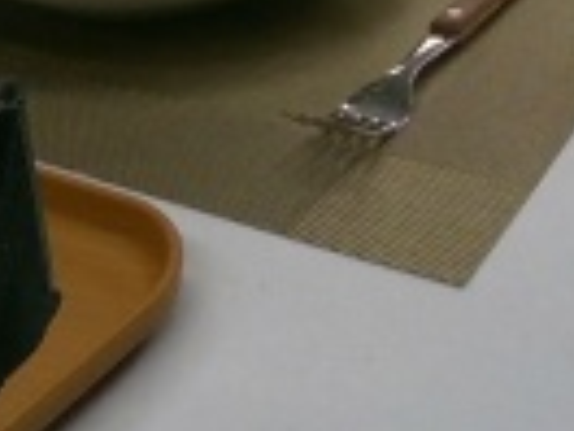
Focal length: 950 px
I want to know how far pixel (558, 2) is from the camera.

Roughly 39.2 centimetres

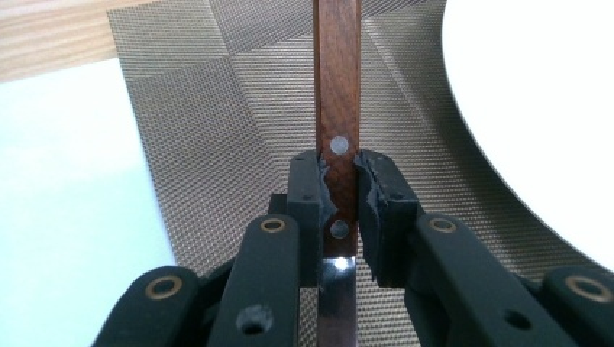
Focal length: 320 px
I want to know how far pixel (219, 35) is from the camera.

Roughly 18.2 centimetres

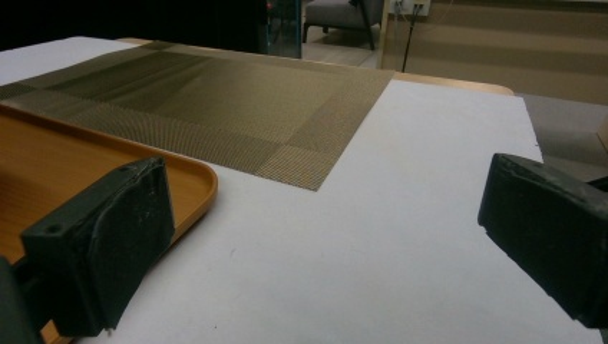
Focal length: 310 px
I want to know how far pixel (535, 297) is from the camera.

Roughly 15.2 centimetres

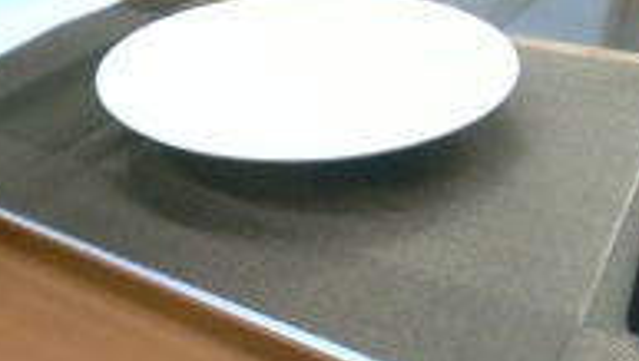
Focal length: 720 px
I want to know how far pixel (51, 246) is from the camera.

Roughly 27.8 centimetres

